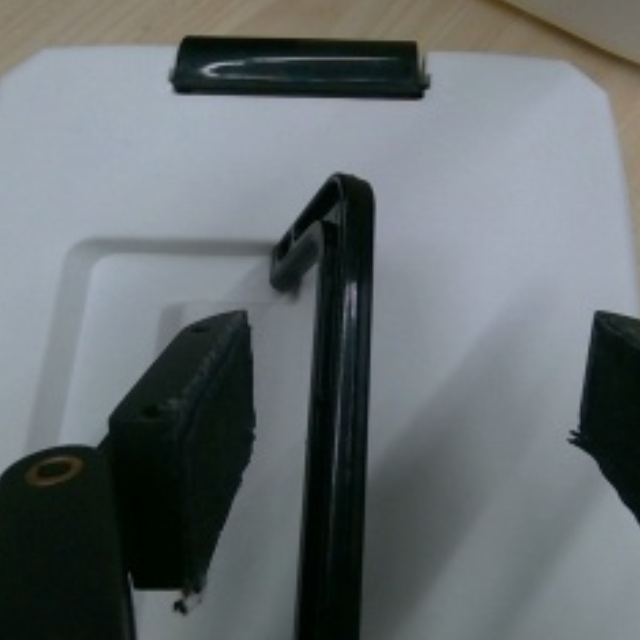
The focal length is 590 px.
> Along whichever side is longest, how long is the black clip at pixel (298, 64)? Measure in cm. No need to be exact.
7 cm
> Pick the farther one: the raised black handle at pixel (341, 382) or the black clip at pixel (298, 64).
the black clip
